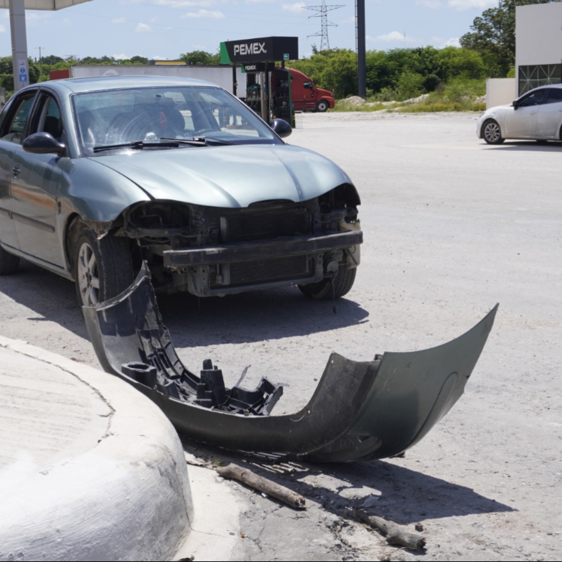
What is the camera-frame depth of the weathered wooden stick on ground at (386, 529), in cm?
336.5
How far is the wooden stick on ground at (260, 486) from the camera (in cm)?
380.7
